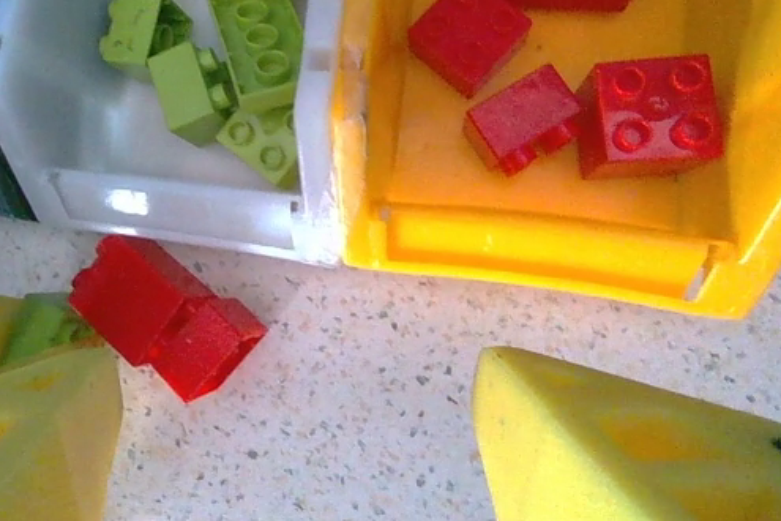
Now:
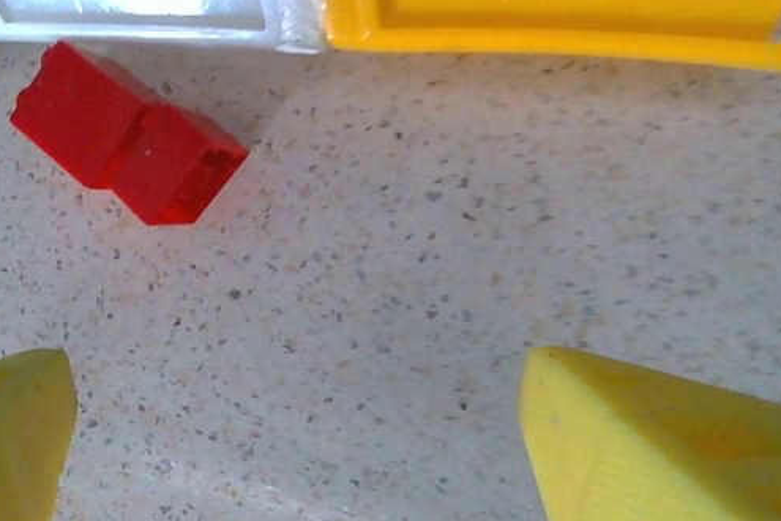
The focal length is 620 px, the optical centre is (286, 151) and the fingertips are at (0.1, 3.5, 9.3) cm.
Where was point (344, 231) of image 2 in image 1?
[348, 405]
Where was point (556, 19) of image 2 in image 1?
[523, 266]
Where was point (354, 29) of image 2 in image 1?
[366, 259]
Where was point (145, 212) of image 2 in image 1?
[184, 392]
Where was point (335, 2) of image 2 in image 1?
[352, 242]
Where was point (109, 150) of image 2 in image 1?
[154, 335]
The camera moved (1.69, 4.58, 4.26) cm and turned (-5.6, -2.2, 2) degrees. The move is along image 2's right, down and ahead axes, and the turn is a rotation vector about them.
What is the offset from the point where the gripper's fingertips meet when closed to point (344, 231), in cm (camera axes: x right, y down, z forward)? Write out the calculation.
Match in image 1: (348, 405)
Lens distortion: small
With the camera's turn undone = (348, 405) rotated by (5.6, 2.2, -2) degrees = (377, 335)
Parallax in y = 335 - 231 = 104 px
Pixels from centre = 335 - 151 = 184 px
Depth = (focal length · move down - pixels from centre · move ahead) / parallax = (620 · 4.58 - 184 · 4.26) / 104 = (2839.6 - 783.84) / 104 = 2055.76 / 104 = 19.8 cm
Right of the camera = (x - centre x) · depth / focal length = (344 - 286) · 19.8 / 620 = 1.9 cm
Down from the camera = (y - centre y) · depth / focal length = (231 - 151) · 19.8 / 620 = 2.6 cm
Offset = (right, down, depth) - fingertips = (1.9, 2.6, 19.8) - (0.1, 3.5, 9.3) = (1.8, -0.9, 10.5) cm
Is that point where the fingertips would close? no
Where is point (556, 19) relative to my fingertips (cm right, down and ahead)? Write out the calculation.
Match in image 1: (523, 266)
Lens distortion: small
With the camera's turn undone = (523, 266) rotated by (5.6, 2.2, -2) degrees = (550, 197)
Parallax in y = 197 - 19 = 178 px
Pixels from centre = 197 - 151 = 46 px
Depth = (focal length · move down - pixels from centre · move ahead) / parallax = (620 · 4.58 - 46 · 4.26) / 178 = (2839.6 - 195.96) / 178 = 2643.64 / 178 = 14.9 cm
Right of the camera = (x - centre x) · depth / focal length = (556 - 286) · 14.9 / 620 = 6.5 cm
Down from the camera = (y - centre y) · depth / focal length = (19 - 151) · 14.9 / 620 = -3.2 cm
Offset = (right, down, depth) - fingertips = (6.5, -3.2, 14.9) - (0.1, 3.5, 9.3) = (6.4, -6.7, 5.6) cm
Is that point where the fingertips would close? no
